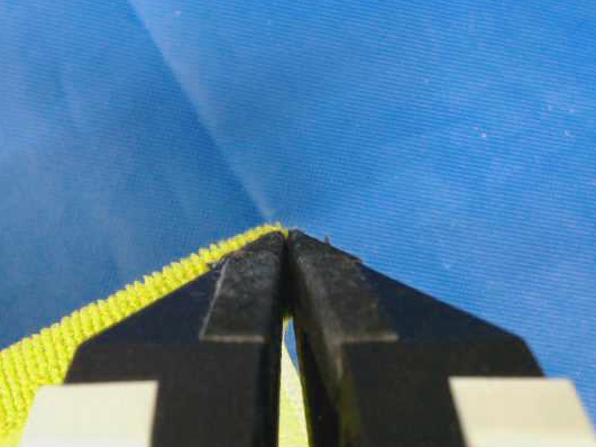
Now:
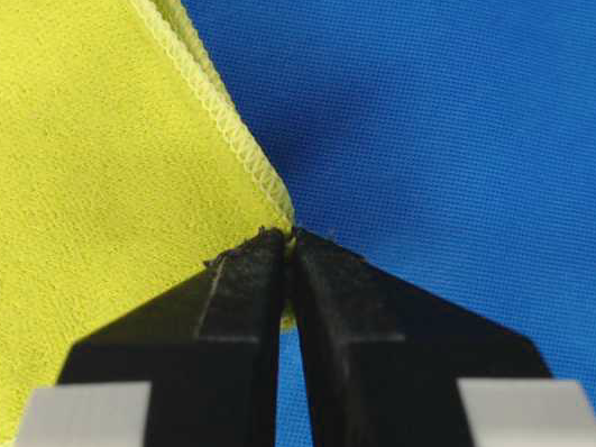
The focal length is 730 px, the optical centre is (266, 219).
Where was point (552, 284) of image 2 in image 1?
out of view
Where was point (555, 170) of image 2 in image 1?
out of view
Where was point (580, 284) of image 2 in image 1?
out of view
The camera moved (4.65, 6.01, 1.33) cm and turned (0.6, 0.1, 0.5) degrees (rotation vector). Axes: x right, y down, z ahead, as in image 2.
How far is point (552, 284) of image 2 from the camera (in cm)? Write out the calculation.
In image 1: out of view, so can't triangulate
Depth by eye ≈ 23.4 cm
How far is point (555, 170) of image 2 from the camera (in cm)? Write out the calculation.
In image 1: out of view, so can't triangulate
Depth by eye ≈ 23.8 cm
